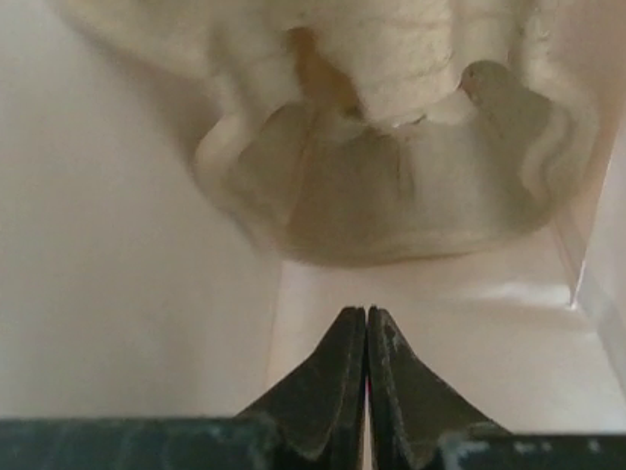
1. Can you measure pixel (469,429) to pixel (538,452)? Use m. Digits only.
0.004
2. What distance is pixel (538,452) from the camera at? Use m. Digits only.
0.031
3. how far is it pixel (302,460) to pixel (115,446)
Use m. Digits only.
0.015
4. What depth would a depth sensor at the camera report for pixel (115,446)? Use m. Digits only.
0.034
